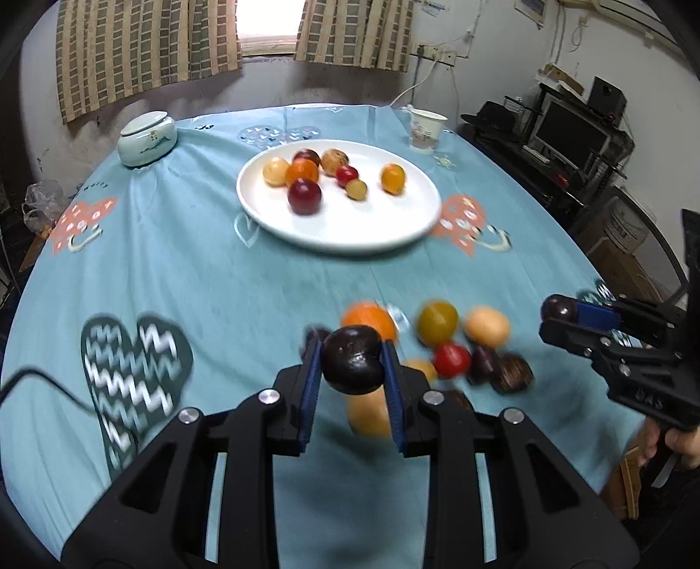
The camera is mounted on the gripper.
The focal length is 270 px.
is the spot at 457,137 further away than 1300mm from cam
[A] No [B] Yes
A
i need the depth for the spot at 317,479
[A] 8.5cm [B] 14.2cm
B
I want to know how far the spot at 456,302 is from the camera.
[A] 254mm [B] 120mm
A
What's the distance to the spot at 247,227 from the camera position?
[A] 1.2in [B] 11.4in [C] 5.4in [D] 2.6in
B
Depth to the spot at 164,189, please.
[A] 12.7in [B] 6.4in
A
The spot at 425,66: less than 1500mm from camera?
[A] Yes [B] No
A
